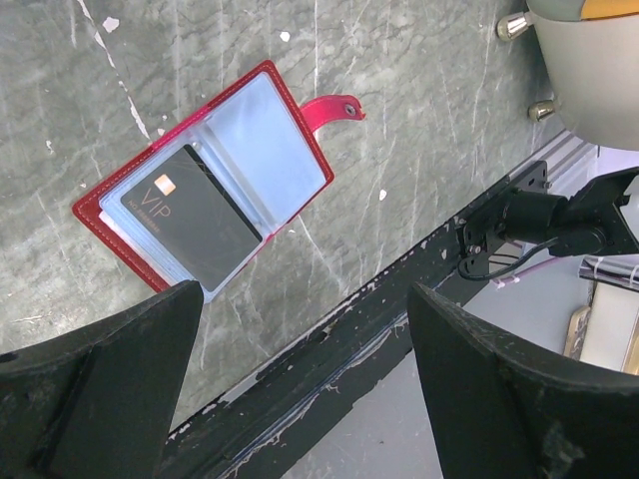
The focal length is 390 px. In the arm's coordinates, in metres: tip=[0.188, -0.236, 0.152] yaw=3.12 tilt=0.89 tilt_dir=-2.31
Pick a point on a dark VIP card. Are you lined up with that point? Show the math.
Dark VIP card: at (181, 202)
Spot straight below the gripper: (193, 233)
Error right in the picture ≈ -0.005 m
Error up in the picture ≈ 0.021 m
Picture right, in the arm's axes = (cos(yaw), sin(yaw)) = (cos(3.12), sin(3.12)) = (-1.000, 0.022)
Picture up, in the arm's axes = (-sin(yaw), cos(yaw)) = (-0.022, -1.000)
Move = error right · picture right + error up · picture up = -0.005 · (-1.000, 0.022) + 0.021 · (-0.022, -1.000) = (0.005, -0.021) m
Target = tip + move = (0.188, -0.236) + (0.005, -0.021) = (0.193, -0.257) m
Length of the move = √(0.005² + (-0.021)²) = 0.022 m
Lined up (within 0.02 m)? 0.022 ≥ 0.02, so no
